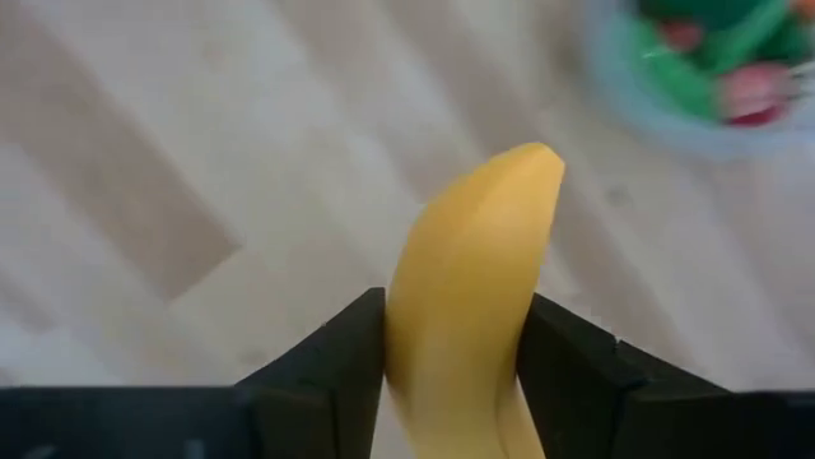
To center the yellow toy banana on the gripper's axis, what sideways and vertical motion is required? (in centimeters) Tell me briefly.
Approximately 0.0 centimeters to the right and 1.6 centimeters up.
